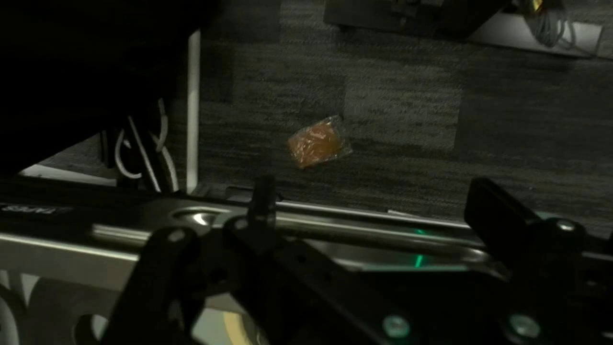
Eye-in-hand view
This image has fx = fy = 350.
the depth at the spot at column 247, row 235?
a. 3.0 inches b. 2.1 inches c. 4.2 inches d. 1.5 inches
c.
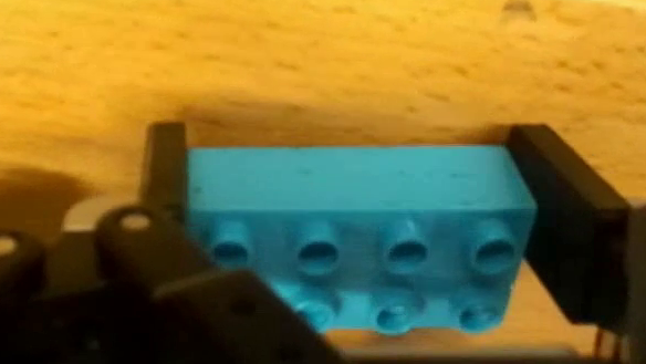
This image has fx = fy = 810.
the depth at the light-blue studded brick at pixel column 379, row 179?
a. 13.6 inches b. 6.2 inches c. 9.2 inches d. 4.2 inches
b.
